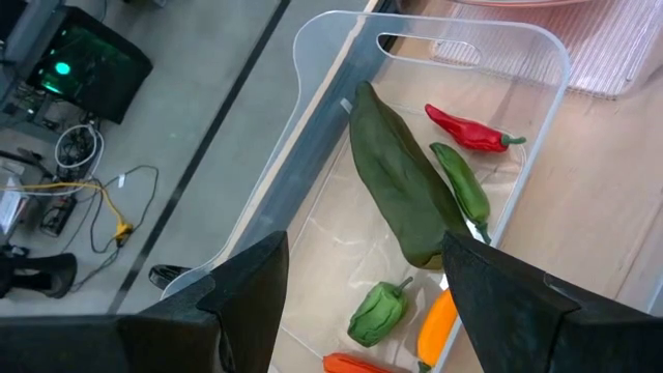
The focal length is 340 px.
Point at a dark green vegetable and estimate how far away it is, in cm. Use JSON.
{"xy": [406, 185], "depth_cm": 18.3}
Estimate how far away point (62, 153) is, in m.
2.254
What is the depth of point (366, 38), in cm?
20.3
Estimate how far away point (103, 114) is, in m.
2.080
